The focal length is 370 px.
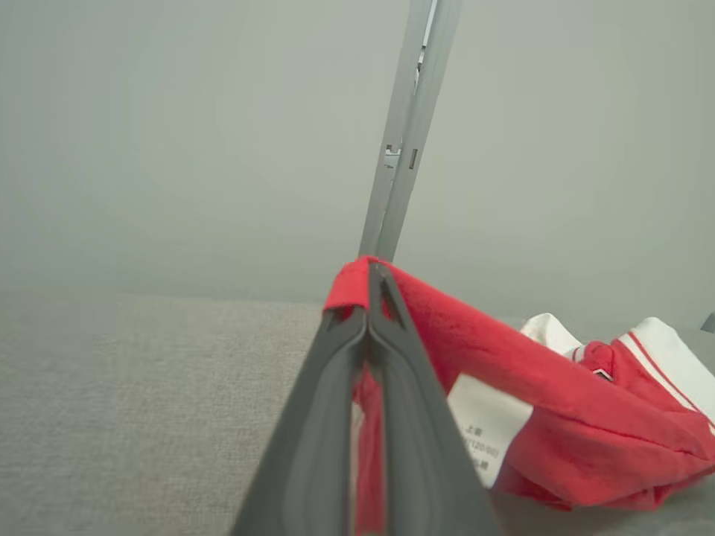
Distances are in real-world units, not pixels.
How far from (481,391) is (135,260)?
660mm

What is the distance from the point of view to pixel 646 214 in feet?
2.498

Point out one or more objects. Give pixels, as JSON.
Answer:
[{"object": "red cloth", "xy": [549, 416]}]

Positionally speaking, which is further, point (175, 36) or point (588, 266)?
point (588, 266)

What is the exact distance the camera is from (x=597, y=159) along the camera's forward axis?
0.681 m

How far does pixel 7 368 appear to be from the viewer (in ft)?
0.798

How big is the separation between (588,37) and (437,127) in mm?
283

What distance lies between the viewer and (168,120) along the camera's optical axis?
1.729ft

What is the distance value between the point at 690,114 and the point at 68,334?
3.331ft

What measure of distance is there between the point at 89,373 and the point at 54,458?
0.068m

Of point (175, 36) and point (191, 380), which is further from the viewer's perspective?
point (175, 36)

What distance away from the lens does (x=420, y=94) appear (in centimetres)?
57.3

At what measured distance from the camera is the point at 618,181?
712mm

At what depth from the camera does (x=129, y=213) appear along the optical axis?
22.86 inches

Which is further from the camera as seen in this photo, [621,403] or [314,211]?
[314,211]

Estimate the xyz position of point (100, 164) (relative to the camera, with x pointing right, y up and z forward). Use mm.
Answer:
(-392, 159, 538)

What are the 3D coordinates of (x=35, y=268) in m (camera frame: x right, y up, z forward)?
(-0.546, -0.001, 0.594)

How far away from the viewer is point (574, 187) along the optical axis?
2.301 feet
